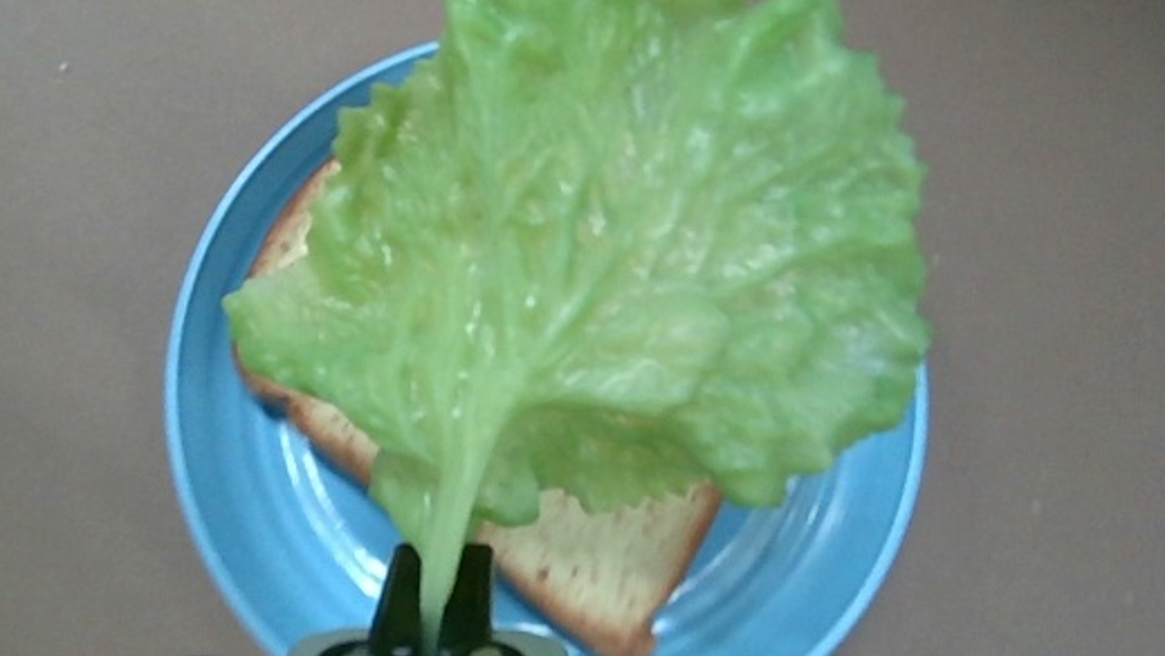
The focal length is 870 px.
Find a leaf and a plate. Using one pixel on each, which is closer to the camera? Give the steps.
Leaf: at (611, 281), depth: about 14.5 cm
Plate: at (230, 414), depth: about 23.9 cm
Comparison: 14.5 < 23.9
Answer: leaf
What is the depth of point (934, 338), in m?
0.26
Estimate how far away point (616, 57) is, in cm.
14.3
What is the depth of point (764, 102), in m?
0.14
